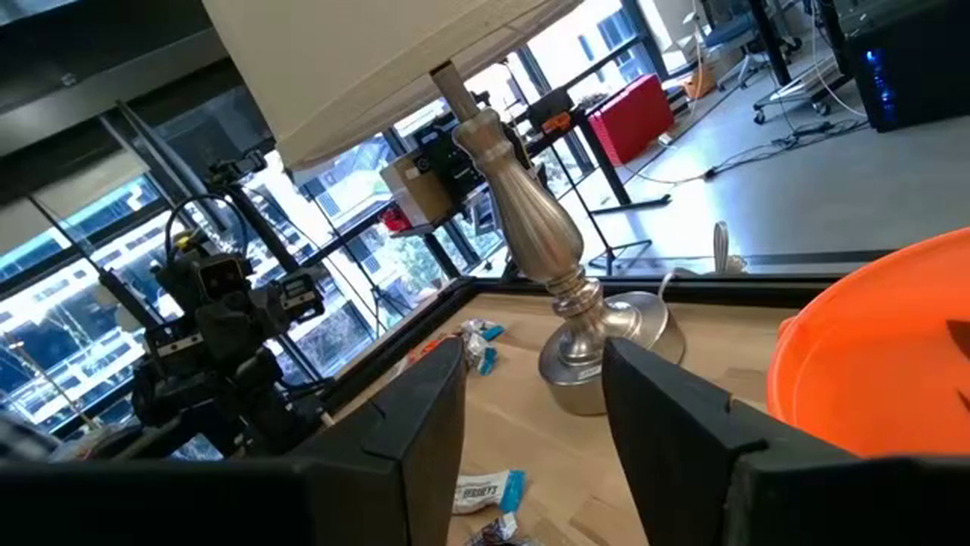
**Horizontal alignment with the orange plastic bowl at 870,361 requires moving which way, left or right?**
right

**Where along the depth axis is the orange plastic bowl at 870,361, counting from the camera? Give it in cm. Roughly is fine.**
20 cm

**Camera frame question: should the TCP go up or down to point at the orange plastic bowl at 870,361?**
down

